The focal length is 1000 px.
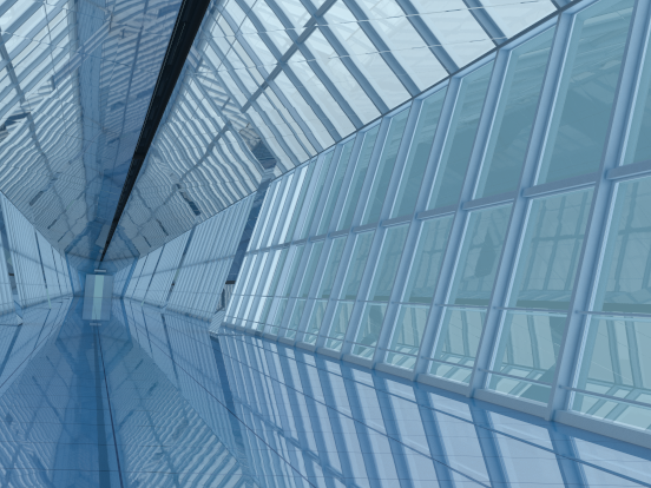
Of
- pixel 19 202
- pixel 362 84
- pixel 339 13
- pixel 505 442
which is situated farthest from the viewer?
pixel 19 202

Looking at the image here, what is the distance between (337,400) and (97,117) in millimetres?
8247

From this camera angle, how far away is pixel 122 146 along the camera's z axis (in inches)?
779

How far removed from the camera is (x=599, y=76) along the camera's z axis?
38321 mm

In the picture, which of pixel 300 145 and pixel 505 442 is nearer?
pixel 505 442

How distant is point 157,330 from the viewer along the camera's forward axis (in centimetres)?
2593

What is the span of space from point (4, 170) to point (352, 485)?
89.4 feet

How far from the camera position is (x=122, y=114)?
16.1m

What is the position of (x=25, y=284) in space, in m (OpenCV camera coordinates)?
(-12.62, 1.69, 43.13)

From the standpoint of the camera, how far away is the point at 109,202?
1307 inches

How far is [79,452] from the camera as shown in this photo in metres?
6.43

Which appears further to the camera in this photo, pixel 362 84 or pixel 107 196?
pixel 107 196

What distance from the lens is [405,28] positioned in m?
11.9

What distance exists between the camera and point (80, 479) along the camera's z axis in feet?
18.3

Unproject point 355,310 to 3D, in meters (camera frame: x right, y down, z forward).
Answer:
(0.48, 1.03, 17.79)

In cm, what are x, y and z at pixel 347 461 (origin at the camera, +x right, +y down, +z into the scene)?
(11, 127, 674)

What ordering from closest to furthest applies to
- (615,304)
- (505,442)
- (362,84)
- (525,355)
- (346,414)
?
(505,442)
(346,414)
(362,84)
(525,355)
(615,304)

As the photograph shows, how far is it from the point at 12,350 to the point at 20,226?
2915cm

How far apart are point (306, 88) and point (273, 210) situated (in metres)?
11.1

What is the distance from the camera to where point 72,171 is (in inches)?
1045

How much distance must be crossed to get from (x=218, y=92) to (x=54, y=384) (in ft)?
17.4

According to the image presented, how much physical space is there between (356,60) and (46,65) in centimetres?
432

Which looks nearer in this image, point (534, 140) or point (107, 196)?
point (534, 140)
